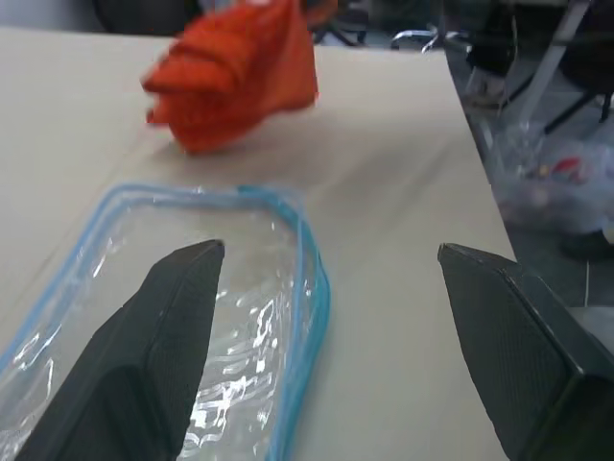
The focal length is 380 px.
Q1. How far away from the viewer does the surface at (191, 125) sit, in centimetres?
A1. 43.0 centimetres

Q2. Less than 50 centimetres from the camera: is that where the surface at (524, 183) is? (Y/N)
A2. N

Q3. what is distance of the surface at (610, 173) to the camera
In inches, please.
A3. 42.9 inches

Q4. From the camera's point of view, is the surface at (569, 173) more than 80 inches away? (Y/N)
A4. N

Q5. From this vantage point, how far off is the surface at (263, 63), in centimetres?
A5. 39.5 centimetres

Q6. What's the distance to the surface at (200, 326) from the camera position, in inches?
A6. 3.2 inches

